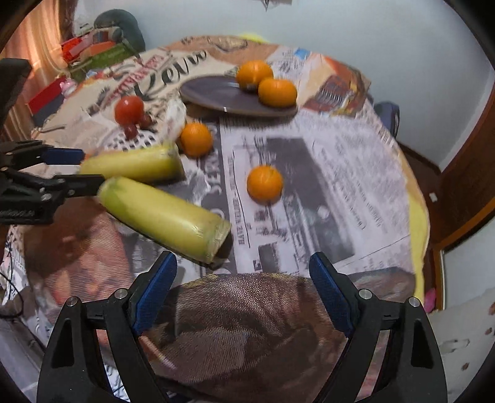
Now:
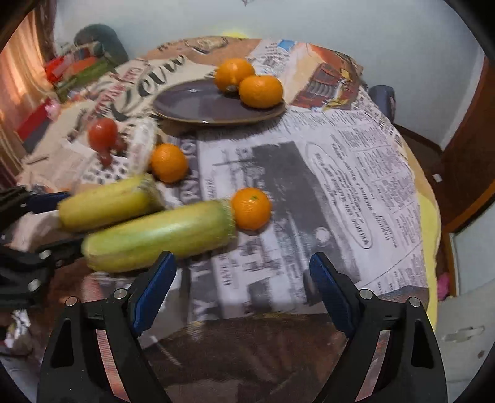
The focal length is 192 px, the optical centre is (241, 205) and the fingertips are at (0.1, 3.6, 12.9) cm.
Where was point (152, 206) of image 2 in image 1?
[176, 172]
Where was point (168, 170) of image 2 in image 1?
[196, 144]
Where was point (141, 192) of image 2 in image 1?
[168, 158]
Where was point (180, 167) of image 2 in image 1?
[206, 144]
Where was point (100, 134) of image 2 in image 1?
[127, 109]
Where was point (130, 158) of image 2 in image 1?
[159, 131]
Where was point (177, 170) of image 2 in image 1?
[203, 145]
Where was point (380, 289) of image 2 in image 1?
[372, 265]
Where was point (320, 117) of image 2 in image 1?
[327, 121]
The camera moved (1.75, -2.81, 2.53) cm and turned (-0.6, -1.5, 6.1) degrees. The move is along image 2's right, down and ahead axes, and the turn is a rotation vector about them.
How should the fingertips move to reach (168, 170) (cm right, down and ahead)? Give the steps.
Match in image 1: (196, 144)
Lens distortion: small
Without the rotation = (196, 144) rotated by (0.6, 1.5, -6.1) degrees = (195, 147)
Parallax in x = 195 − 168 = 27 px
Pixels from centre = 195 − 241 = -46 px
Depth = (focal length × move right − pixels from centre × move ahead) ÷ parallax = (192 × 1.75 − (-46) × 2.53) ÷ 27 = (336 − (-116.38)) ÷ 27 = 452.38 ÷ 27 = 16.8 cm
Right of the camera ≈ -6.8 cm
Down from the camera ≈ -3.2 cm
Offset = (right, down, depth) − fingertips = (-6.8, -3.2, 16.8) − (0.1, 3.6, 12.9) = (-6.9, -6.8, 3.9) cm
Is that point where the fingertips would close? no
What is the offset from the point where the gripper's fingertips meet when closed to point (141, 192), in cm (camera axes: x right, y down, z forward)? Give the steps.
Match in image 1: (168, 158)
Lens distortion: too large to triangulate
Depth ≈ 13.3 cm
Right of the camera ≈ -7.8 cm
Down from the camera ≈ -1.0 cm
Offset = (right, down, depth) − fingertips = (-7.8, -1.0, 13.3) − (0.1, 3.6, 12.9) = (-7.9, -4.6, 0.4) cm
Is that point where the fingertips would close? no
